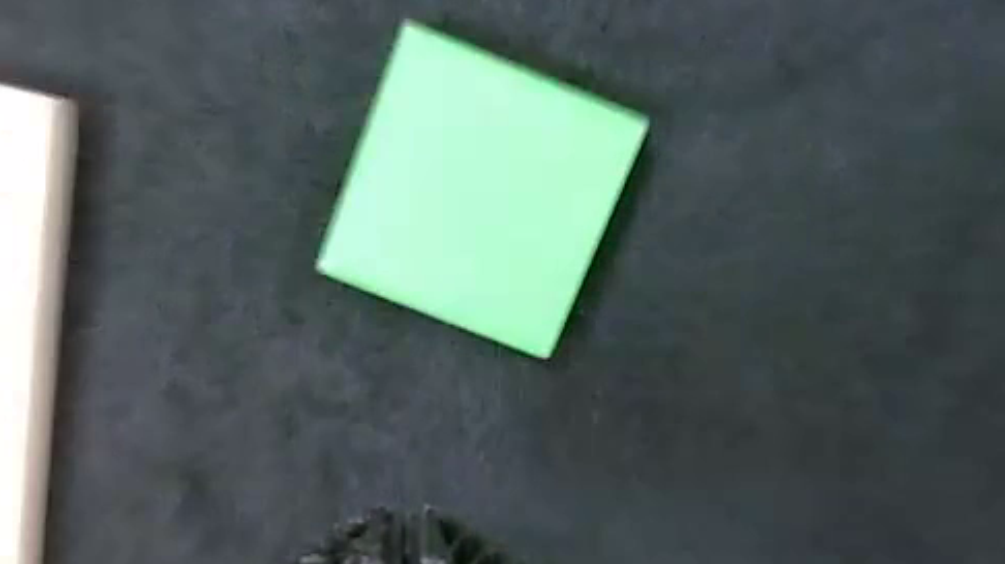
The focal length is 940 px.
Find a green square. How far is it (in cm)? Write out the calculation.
Pixel: (480, 184)
Endpoints: (428, 317), (528, 68)
Size in the image = √((528 - 428)² + (317 - 68)²) = 268 px
Actual size ≈ 3.7 cm
Distance from the camera = focal length × actual size / size in the image = 940 × 3.7 / 268 = 13.0 cm
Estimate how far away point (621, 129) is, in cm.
13.0
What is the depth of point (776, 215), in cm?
14.2
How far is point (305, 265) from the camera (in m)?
0.145
